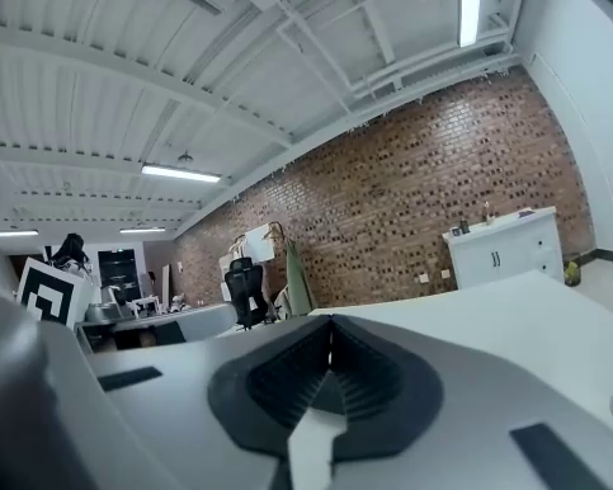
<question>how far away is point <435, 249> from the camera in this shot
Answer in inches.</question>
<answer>It's roughly 69.2 inches from the lens.</answer>
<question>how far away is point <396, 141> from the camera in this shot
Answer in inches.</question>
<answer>It's roughly 72.7 inches from the lens.</answer>
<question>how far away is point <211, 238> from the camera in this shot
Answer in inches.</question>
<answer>It's roughly 166.6 inches from the lens.</answer>
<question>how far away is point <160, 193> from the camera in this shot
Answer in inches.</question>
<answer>It's roughly 135.1 inches from the lens.</answer>
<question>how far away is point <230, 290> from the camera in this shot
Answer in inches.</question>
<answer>It's roughly 85.5 inches from the lens.</answer>
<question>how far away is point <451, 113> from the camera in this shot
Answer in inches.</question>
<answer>It's roughly 56.8 inches from the lens.</answer>
